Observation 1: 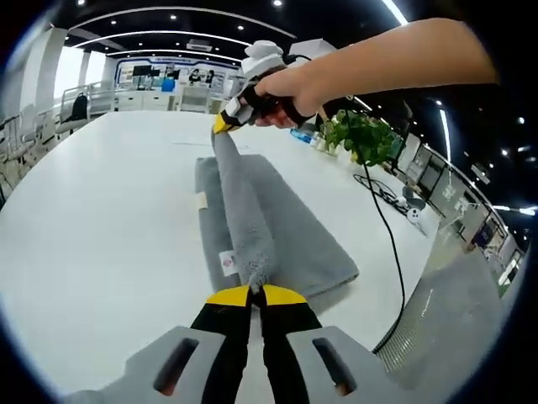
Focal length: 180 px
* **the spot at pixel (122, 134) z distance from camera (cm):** 39.8
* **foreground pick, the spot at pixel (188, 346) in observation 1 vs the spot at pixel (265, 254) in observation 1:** spot at pixel (188, 346) in observation 1
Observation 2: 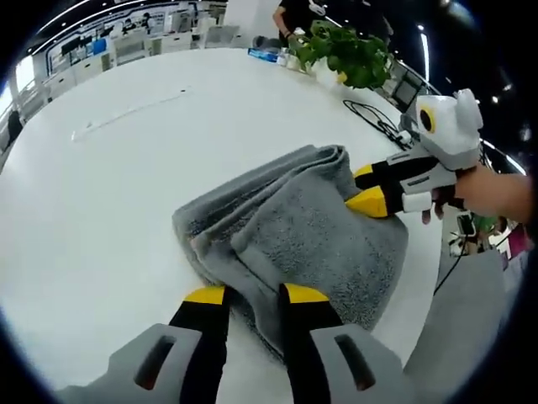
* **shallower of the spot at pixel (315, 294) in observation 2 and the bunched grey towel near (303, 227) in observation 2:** spot at pixel (315, 294) in observation 2
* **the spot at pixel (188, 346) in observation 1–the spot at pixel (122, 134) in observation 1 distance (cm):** 60.8
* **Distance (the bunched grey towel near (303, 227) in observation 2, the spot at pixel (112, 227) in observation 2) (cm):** 17.3
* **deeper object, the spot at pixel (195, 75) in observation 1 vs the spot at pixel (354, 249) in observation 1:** spot at pixel (195, 75) in observation 1
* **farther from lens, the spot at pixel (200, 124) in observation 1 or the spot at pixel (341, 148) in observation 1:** spot at pixel (341, 148) in observation 1
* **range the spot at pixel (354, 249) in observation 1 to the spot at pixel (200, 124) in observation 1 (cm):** 72.2
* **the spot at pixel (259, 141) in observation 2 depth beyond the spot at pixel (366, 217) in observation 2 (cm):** 7.0
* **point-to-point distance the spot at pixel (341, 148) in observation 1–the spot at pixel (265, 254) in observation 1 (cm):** 90.2
